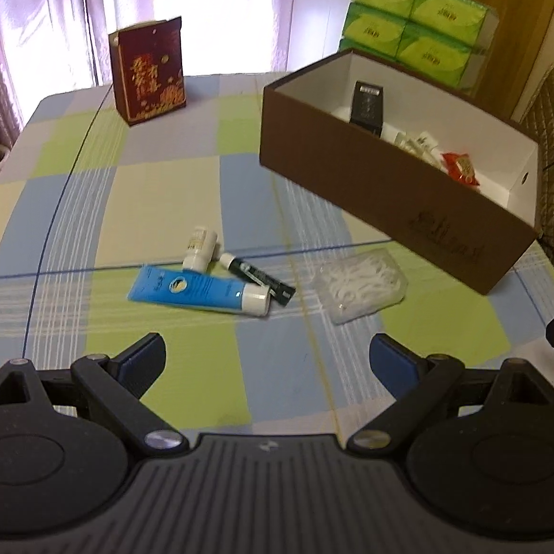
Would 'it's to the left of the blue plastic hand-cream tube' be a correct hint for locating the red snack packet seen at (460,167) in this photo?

no

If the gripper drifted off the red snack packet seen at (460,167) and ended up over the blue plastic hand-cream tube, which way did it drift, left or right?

left

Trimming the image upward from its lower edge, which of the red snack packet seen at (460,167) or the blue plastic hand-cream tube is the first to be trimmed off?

the blue plastic hand-cream tube

